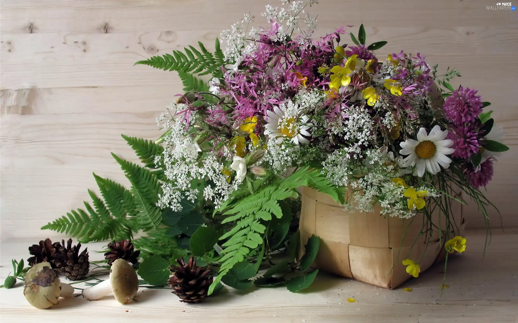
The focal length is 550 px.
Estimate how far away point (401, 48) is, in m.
0.742
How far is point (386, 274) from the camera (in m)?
0.548
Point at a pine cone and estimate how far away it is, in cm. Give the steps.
Pixel: (189, 281)
Edge pixels: (176, 259), (201, 299)
Apparent size = √((201 − 176)² + (299 − 259)²) = 47 px
Real size ≈ 4.5 cm
Distance = focal length × real size ÷ apparent size = 550 × 4.5 ÷ 47 = 52.7 cm
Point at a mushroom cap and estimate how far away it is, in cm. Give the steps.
Pixel: (42, 286)
Edge pixels: (39, 263), (44, 308)
Apparent size = √((44 − 39)² + (308 − 263)²) = 45 px
Real size ≈ 4.3 cm
Distance = focal length × real size ÷ apparent size = 550 × 4.3 ÷ 45 = 52.6 cm
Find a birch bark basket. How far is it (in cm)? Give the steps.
Pixel: (372, 239)
Edge pixels: (301, 230), (462, 235)
Apparent size = √((462 − 301)² + (235 − 230)²) = 161 px
Real size ≈ 16.1 cm
Distance = focal length × real size ÷ apparent size = 550 × 16.1 ÷ 161 = 55.0 cm
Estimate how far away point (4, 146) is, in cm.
78.1
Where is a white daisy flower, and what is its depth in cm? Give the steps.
Pixel: (427, 151)
Edge pixels: (404, 162), (452, 140)
Apparent size = √((452 − 404)² + (162 − 140)²) = 53 px
Real size ≈ 4.7 cm
Distance = focal length × real size ÷ apparent size = 550 × 4.7 ÷ 53 = 48.8 cm
